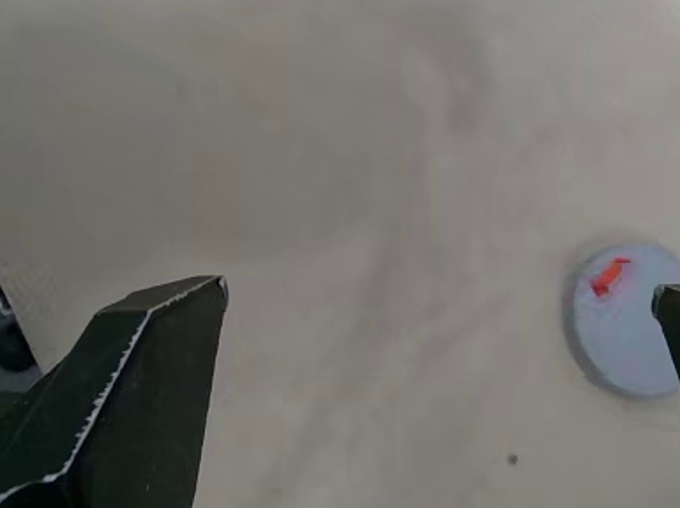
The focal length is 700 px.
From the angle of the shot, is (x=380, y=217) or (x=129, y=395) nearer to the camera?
(x=129, y=395)

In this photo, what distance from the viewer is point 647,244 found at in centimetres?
23.8

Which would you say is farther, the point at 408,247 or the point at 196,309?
the point at 408,247

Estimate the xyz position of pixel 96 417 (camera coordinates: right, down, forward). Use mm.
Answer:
(-22, 15, 64)

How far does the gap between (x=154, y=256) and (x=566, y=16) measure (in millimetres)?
180

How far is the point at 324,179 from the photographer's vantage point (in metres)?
0.232

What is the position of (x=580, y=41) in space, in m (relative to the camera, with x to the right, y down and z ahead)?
(0.094, -0.083, 0.263)

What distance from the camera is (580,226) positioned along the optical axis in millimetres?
238

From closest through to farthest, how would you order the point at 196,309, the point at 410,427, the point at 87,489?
the point at 87,489, the point at 196,309, the point at 410,427

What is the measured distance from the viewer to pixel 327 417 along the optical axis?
8.26 inches

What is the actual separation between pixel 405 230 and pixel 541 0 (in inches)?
4.49

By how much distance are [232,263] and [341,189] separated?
0.044 meters

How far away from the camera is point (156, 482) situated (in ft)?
0.245

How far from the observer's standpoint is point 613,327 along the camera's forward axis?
8.97 inches

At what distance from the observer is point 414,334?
22.0cm

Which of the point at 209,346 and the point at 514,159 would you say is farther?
the point at 514,159

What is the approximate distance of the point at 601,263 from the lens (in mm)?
234

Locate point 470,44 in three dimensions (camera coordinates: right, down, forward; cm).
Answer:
(4.9, -7.8, 25.5)

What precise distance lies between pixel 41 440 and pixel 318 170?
17.7 cm

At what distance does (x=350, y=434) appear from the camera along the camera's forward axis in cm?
20.9

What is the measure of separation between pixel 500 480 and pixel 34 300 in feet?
0.486

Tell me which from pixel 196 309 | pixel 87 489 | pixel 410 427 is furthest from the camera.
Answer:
pixel 410 427
